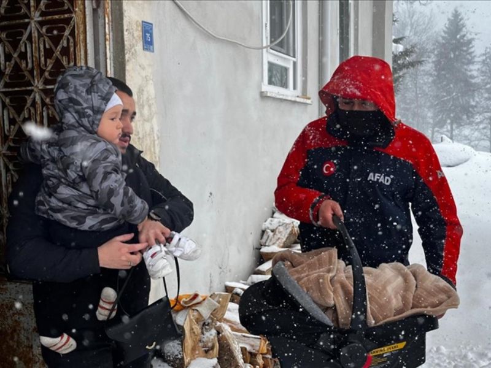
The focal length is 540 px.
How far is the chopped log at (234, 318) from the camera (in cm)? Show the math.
Endpoints: (229, 302), (240, 332)
Real size ≈ 25.4 cm
Size in the image = √((240 - 229)² + (332 - 302)²) = 32 px
Distance from the camera = focal length × real size / size in the image = 540 × 25.4 / 32 = 428.6 cm
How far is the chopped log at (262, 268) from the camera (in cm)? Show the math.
Endpoints: (254, 270), (271, 270)
Real size ≈ 18.6 cm
Size in the image = 271 - 254 = 17 px
Distance from the camera = focal length × real size / size in the image = 540 × 18.6 / 17 = 590.8 cm
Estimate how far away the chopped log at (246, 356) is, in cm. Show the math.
Endpoints: (244, 346), (249, 363)
Real size ≈ 12.8 cm
Size in the image = √((249 - 244)² + (363 - 346)²) = 18 px
Distance from the camera = focal length × real size / size in the image = 540 × 12.8 / 18 = 384.0 cm
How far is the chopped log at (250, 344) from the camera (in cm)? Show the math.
Endpoints: (232, 332), (269, 352)
Real size ≈ 31.4 cm
Size in the image = √((269 - 232)² + (352 - 332)²) = 42 px
Distance from the camera = focal length × real size / size in the image = 540 × 31.4 / 42 = 403.7 cm
